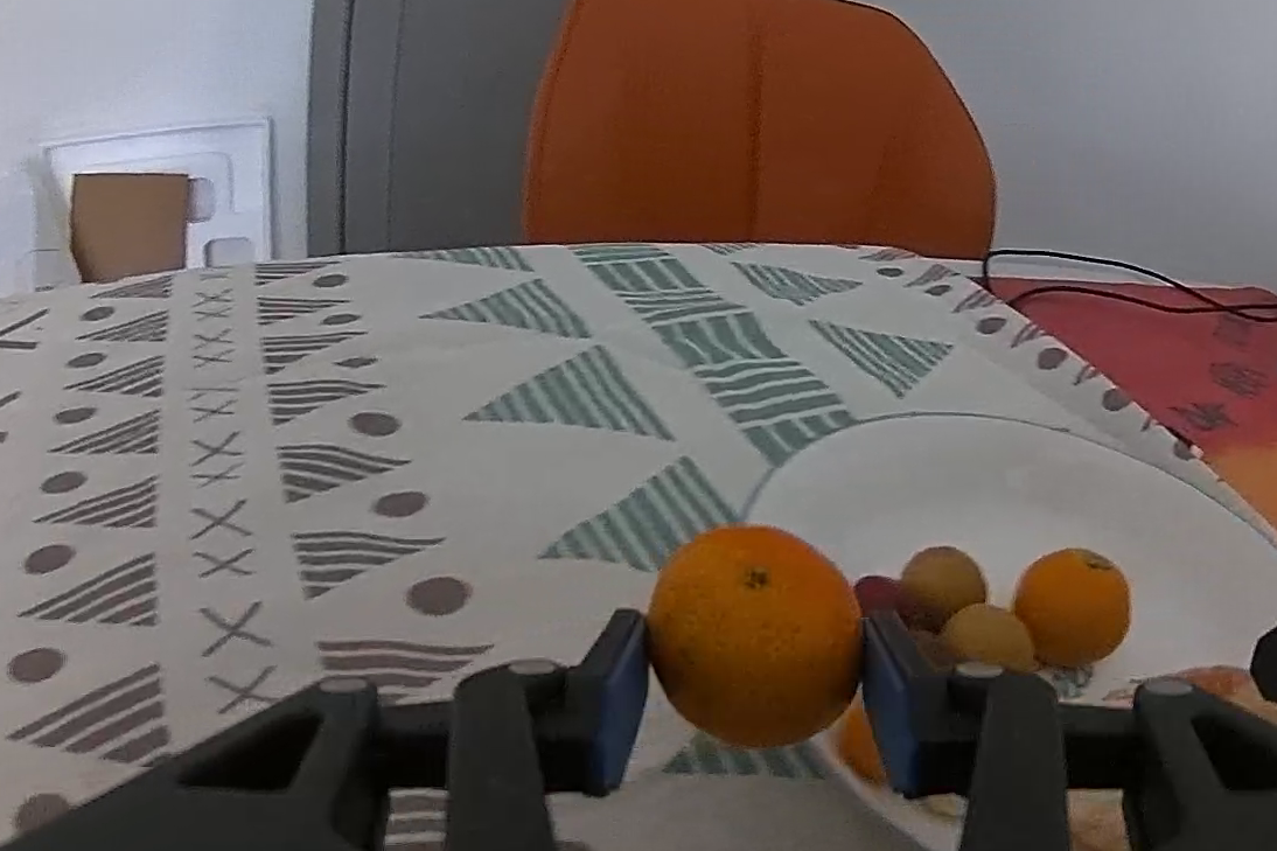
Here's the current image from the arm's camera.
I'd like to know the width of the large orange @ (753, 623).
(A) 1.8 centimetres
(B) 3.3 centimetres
B
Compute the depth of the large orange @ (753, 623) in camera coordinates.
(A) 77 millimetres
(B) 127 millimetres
B
